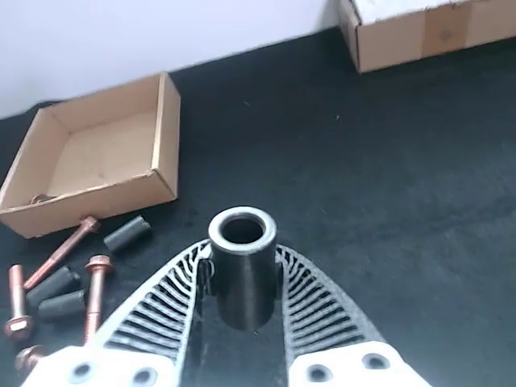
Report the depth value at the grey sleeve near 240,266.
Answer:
Looks like 0.103 m.
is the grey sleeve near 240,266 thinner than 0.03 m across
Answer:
Yes
